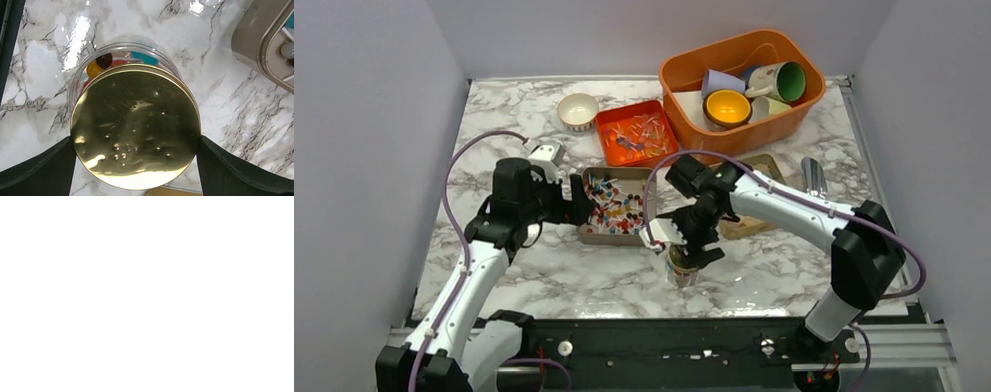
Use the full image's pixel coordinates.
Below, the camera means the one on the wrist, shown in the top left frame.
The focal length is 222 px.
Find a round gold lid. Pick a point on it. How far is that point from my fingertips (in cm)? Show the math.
Where the fingertips would meet: at (137, 141), depth ≈ 14.9 cm
Round gold lid: at (133, 125), depth ≈ 13.4 cm
Ahead = object depth − fingertip depth = 13.4 − 14.9 = -1.5 cm
Right of the fingertips ≈ -0.1 cm
Down from the fingertips ≈ -1.2 cm
Total distance = √(ahead² + right² + down²) = √((-1.5)² + (-0.1)² + (-1.2)²) = 1.9 cm
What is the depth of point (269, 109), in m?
0.219
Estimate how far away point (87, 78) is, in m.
0.184
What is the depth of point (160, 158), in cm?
14.2
